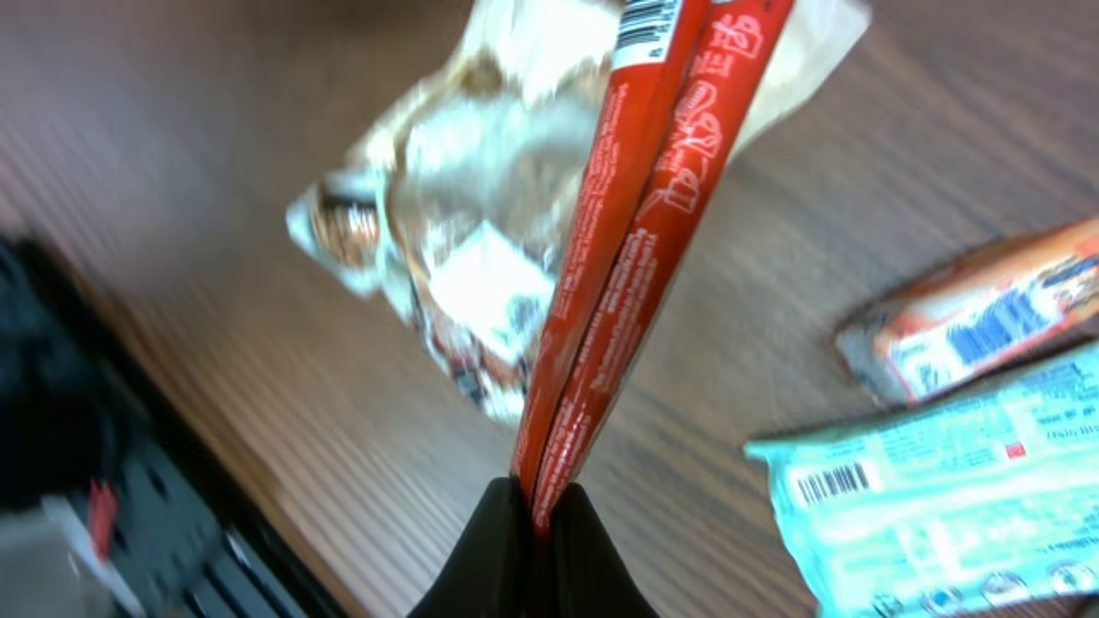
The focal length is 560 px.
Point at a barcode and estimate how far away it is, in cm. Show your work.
Pixel: (1008, 323)
Endpoints: (985, 310), (1009, 348)
Size in pixels = √((1009 − 985)² + (348 − 310)²) = 45 px
True size ≈ 1.3 cm
Depth = focal length × true size / size in pixels = 560 × 1.3 / 45 = 16.2 cm
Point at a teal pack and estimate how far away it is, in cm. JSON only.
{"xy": [936, 500], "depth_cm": 19.7}
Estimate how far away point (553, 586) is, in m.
0.074
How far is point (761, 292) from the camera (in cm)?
23.4
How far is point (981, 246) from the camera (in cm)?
21.2
